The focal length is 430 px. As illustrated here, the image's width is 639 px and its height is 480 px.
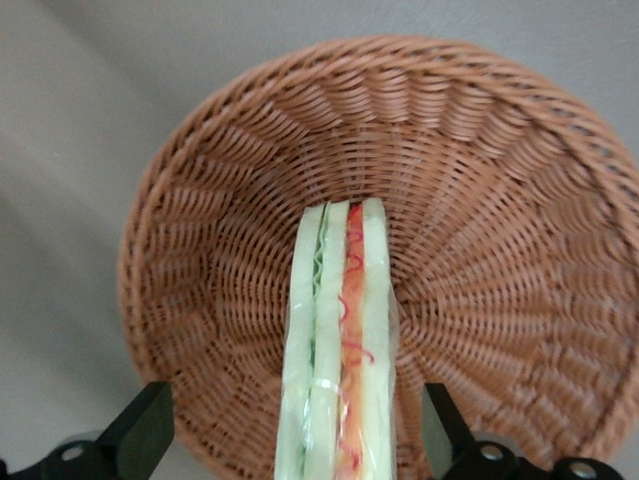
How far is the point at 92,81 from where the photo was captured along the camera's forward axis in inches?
10.65

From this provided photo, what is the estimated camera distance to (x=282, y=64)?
0.201m

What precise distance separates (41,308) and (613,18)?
1.347 ft

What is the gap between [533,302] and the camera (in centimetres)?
25.1

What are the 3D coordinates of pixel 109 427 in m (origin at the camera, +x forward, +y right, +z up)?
(0.117, -0.058, -0.052)

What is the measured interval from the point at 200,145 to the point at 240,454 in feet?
0.649

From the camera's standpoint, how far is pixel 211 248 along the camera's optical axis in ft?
0.913

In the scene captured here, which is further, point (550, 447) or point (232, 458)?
point (232, 458)

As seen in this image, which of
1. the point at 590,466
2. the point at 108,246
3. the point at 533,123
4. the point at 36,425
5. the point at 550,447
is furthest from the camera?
the point at 36,425

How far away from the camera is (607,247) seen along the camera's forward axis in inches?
8.16

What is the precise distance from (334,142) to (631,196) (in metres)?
0.149

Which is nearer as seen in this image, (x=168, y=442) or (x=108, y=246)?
(x=168, y=442)

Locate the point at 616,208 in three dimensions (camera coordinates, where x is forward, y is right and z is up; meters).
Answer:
(0.191, 0.137, 0.015)

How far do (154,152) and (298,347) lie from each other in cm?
16.1

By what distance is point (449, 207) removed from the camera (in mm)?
244

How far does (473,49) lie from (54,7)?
0.244 metres

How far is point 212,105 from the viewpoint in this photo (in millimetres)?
211

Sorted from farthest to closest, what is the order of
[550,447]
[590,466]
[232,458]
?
[232,458]
[550,447]
[590,466]

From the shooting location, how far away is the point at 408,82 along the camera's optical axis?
0.670 ft

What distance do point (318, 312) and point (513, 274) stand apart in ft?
0.399

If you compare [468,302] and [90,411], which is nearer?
[468,302]

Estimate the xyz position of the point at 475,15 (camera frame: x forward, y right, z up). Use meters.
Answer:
(0.228, 0.084, 0.120)

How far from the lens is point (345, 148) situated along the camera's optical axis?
0.245 metres
